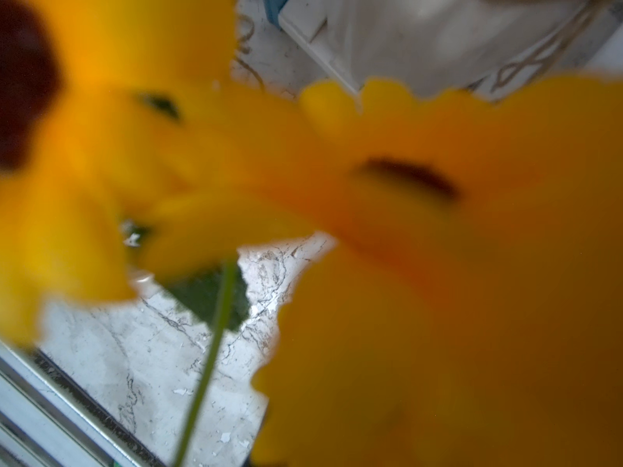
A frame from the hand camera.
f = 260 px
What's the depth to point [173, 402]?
0.174 meters

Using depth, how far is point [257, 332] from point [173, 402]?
0.076 meters

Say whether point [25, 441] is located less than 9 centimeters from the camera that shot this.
no

